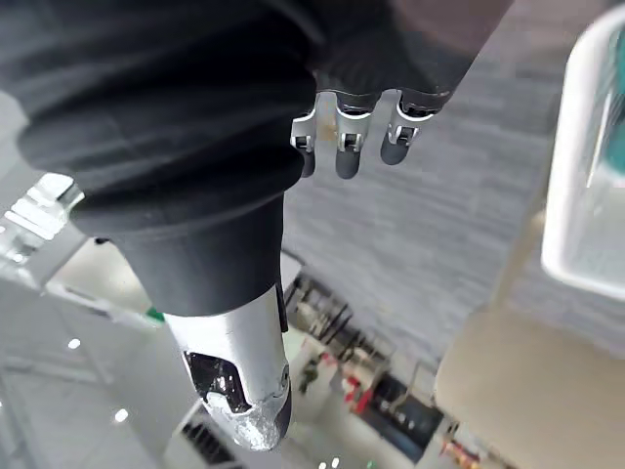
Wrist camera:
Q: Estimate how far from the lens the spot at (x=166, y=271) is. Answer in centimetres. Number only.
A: 7
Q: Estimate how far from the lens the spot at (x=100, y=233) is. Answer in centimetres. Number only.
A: 6
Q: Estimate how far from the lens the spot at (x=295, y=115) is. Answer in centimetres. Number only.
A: 6
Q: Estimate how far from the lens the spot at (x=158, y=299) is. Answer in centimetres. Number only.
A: 8
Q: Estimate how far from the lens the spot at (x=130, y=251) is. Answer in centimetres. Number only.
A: 7
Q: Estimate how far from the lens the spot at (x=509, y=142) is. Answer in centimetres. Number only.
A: 85
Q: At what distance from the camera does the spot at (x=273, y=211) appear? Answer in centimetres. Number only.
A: 8
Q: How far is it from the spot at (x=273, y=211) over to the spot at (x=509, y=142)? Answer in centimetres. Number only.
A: 102
